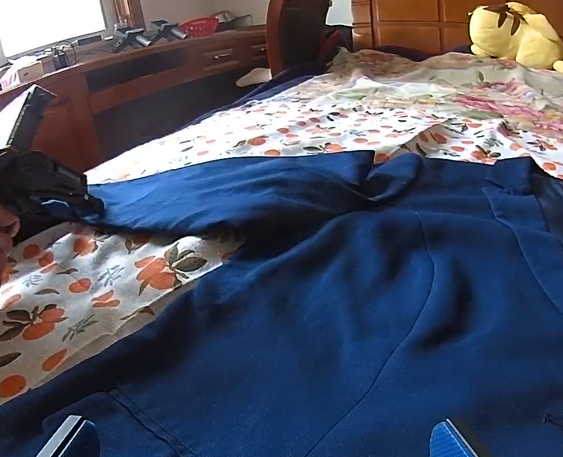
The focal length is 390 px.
The camera is separated from the spot at (535,428) by 14.4 cm.
The distance from the camera to the blue jacket @ (331,357) is 20.9 cm.
Measured from the camera, the farther of the spot at (329,90) and the spot at (282,205) is the spot at (329,90).
Of the two, the yellow plush toy @ (516,32) and the spot at (15,293), the one nearest the camera is the spot at (15,293).
The camera is separated from the spot at (421,4) by 148.3 cm.
The distance from the camera to the spot at (301,92) is 109.3 cm.
